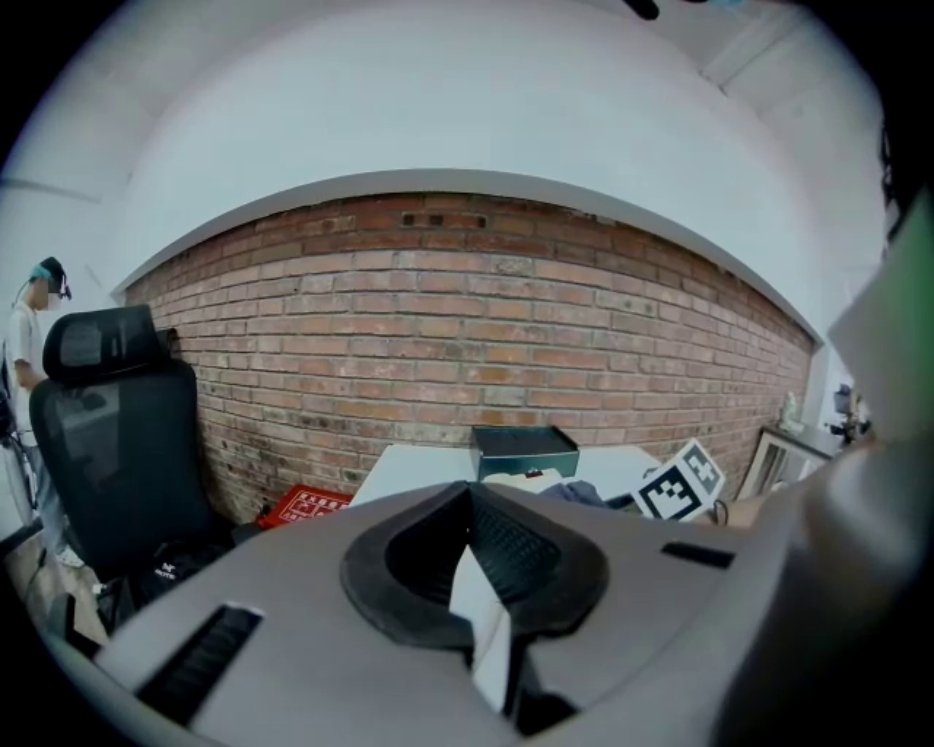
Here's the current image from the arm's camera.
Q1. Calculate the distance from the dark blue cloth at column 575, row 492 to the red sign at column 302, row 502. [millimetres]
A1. 795 mm

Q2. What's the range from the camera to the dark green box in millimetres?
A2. 482 mm

